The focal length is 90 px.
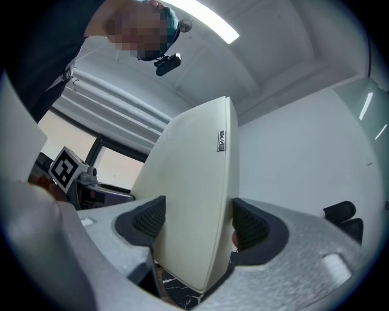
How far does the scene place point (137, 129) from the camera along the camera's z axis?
3.967 ft

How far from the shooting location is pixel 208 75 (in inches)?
57.55

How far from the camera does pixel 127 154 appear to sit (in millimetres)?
1279

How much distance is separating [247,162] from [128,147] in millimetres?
1820

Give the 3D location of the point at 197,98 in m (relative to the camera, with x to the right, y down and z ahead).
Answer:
(0.048, -1.264, 1.902)

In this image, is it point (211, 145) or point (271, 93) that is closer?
point (211, 145)

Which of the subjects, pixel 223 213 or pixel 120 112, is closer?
pixel 223 213

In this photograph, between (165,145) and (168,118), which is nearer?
(165,145)

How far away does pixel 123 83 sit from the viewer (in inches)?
46.46

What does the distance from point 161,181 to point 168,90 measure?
215.4cm

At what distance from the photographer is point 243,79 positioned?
4.484 feet

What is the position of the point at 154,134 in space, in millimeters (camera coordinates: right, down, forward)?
(-615, -286, 1294)

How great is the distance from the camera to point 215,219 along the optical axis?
0.066 meters

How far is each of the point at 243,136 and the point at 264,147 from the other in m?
0.405

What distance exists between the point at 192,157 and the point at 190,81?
210.4cm

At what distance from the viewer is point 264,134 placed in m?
1.043

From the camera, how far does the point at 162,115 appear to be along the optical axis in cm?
96.3
